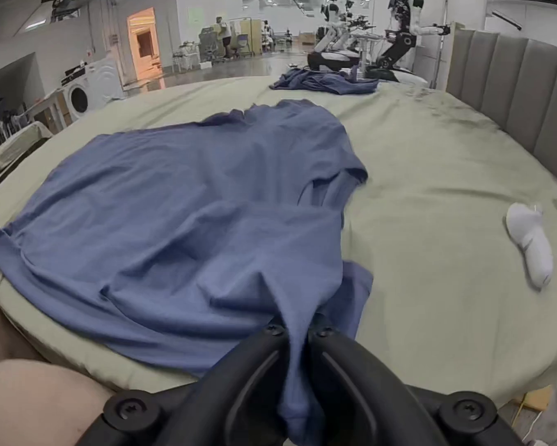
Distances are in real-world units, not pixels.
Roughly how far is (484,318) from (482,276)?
5.0 cm

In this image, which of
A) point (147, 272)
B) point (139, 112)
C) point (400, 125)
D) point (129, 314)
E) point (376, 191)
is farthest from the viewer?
point (139, 112)

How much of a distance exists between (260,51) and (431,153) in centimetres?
770.0

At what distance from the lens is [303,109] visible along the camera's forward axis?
483 mm

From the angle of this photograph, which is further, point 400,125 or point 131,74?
point 131,74

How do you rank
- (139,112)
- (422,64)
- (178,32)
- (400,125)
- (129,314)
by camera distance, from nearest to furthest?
1. (129,314)
2. (400,125)
3. (139,112)
4. (422,64)
5. (178,32)

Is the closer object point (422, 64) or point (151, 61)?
point (422, 64)

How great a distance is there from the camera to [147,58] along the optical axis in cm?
548.8

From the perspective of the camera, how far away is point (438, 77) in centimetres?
232.3

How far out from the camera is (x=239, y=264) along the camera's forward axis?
0.167m

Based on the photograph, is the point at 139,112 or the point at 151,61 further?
the point at 151,61

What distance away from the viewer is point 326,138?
14.61 inches

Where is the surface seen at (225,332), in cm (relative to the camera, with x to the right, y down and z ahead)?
(-3.6, 7.2, 14.3)

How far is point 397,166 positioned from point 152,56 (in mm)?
8426

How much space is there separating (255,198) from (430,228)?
20.8cm

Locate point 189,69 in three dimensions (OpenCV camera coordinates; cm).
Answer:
(-260.1, -423.5, 534.7)

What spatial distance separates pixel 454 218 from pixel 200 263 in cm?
29.5

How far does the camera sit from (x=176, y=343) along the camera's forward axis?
0.465ft

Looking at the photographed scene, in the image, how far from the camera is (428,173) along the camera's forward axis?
0.306 meters

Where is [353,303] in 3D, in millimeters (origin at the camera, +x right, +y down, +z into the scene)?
(56, 61, 164)

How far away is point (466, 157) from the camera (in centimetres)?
34.3

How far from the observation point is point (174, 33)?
498.0 centimetres

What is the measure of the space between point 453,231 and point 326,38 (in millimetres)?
4263
